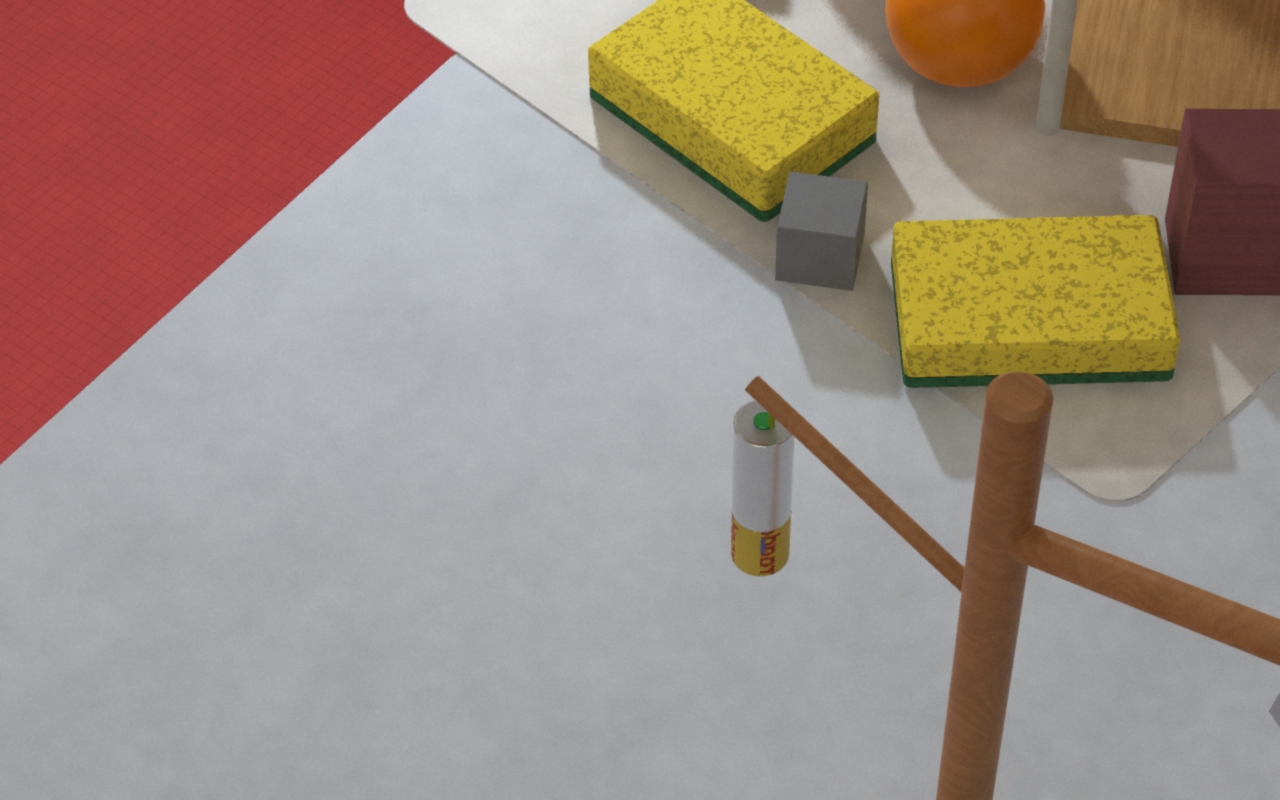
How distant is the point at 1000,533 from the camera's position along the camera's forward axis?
787 mm

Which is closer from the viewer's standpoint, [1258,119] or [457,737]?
[457,737]

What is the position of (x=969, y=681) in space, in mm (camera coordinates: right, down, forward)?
(96, 82, 844)

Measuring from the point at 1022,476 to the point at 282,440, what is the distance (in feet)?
1.612

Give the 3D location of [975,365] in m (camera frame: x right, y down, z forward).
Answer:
(0.138, -0.014, 1.192)

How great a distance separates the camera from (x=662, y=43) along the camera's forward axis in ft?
4.238

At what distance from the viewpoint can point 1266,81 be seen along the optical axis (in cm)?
130.1

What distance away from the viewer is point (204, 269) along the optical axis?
2.440 meters

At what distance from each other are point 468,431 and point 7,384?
125.0cm

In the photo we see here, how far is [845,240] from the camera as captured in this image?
3.984 ft

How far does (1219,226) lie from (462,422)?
32.3 centimetres

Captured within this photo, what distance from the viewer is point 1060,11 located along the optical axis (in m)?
1.238

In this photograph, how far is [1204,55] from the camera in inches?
51.65

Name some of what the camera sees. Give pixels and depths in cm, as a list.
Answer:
- sponge (1033, 300): 119.9 cm

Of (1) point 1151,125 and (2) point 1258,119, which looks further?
(1) point 1151,125

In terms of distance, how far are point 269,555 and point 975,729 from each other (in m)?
0.385

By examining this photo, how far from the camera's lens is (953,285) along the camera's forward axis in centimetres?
120.5

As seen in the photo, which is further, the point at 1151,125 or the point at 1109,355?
the point at 1151,125
